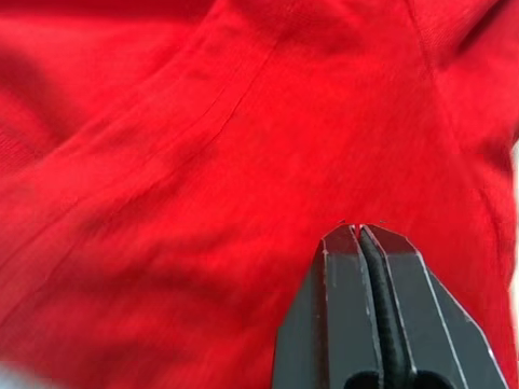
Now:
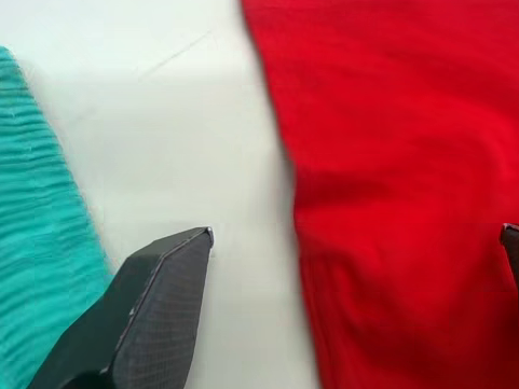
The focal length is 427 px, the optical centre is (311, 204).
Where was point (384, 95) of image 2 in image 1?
out of view
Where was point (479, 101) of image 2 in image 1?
out of view
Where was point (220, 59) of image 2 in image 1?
out of view
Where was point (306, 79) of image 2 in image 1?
out of view
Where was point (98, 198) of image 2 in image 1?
out of view
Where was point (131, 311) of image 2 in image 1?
on the gripper
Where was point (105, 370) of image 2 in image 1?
on the gripper
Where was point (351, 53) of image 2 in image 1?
out of view
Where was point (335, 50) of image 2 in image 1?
out of view
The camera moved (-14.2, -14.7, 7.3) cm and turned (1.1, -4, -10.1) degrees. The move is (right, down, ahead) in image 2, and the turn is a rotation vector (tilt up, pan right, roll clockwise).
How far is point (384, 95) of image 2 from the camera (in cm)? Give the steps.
Same point in image 1: out of view, so can't triangulate
Estimated depth ≈ 11.8 cm
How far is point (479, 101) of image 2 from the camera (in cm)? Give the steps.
Same point in image 1: out of view, so can't triangulate
Estimated depth ≈ 11.9 cm
